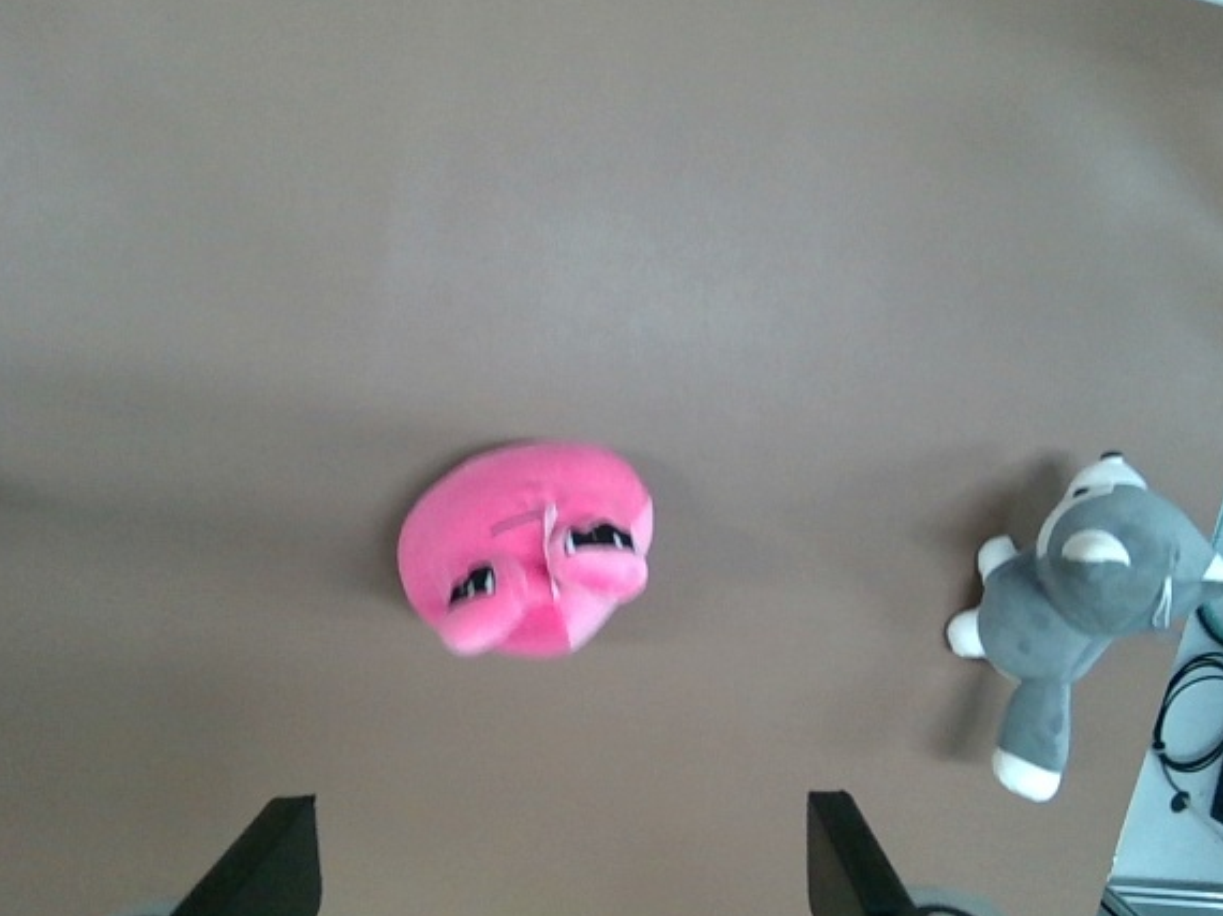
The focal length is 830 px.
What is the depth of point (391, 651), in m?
0.676
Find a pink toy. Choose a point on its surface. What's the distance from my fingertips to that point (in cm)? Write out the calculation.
Where the fingertips would meet: at (563, 805), depth ≈ 16.4 cm
Pink toy: at (524, 543), depth ≈ 51.3 cm
Forward = object depth - fingertip depth = 51.3 - 16.4 = 34.9 cm
Right of the fingertips ≈ -4.7 cm
Down from the fingertips ≈ -3.5 cm
Straight-line distance = √(forward² + right² + down²) = √(34.9² + (-4.7)² + (-3.5)²) = 35.4 cm
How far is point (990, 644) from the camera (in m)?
0.688
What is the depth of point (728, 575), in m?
0.698
